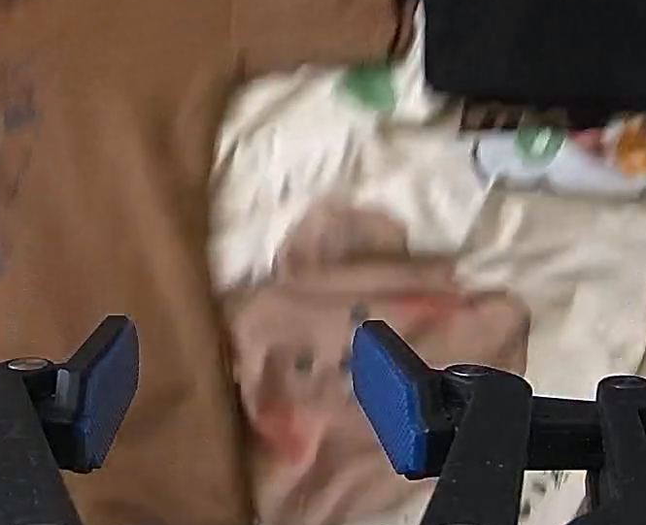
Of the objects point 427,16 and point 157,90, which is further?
point 157,90

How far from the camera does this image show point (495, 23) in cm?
43.8

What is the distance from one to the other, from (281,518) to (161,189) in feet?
0.790

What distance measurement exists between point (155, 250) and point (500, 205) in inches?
8.74

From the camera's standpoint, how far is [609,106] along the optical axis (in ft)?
1.387

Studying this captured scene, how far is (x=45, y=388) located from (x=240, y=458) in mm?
325

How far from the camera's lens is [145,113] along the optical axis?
0.552 metres

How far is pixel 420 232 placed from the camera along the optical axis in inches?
17.11

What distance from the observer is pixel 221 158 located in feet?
1.695

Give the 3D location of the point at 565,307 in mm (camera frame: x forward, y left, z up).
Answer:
(401, -137, -28)

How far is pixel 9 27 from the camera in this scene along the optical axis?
685 millimetres

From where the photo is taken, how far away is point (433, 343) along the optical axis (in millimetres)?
411

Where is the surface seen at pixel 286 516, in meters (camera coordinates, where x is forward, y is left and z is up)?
(0.385, 0.018, -0.140)

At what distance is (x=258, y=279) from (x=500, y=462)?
380 mm

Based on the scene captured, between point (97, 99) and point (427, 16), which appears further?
point (97, 99)

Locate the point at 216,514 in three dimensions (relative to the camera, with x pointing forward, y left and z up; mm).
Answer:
(386, 56, -141)

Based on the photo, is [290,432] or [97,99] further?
[97,99]

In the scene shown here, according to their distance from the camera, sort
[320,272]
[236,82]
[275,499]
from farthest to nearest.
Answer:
[236,82] > [320,272] > [275,499]

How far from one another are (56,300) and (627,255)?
0.365 meters

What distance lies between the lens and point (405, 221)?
43.9cm

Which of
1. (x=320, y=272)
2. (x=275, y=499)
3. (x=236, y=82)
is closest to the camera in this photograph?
(x=275, y=499)

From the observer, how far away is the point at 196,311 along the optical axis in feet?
1.450

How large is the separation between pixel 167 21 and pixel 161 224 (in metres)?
0.229
